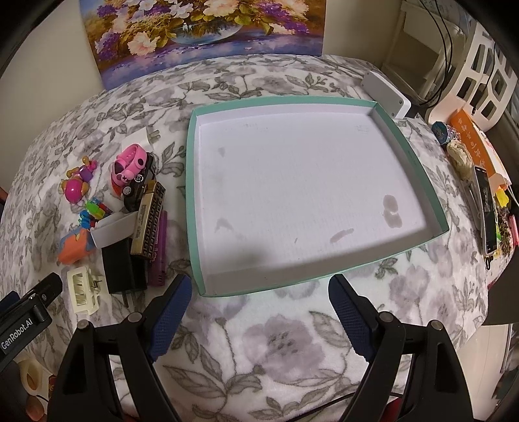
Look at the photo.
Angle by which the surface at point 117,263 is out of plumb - 82 degrees
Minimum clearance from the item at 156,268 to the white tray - 3 centimetres
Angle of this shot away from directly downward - 24 degrees
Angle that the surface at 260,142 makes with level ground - 0 degrees
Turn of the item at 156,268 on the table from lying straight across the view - 87 degrees
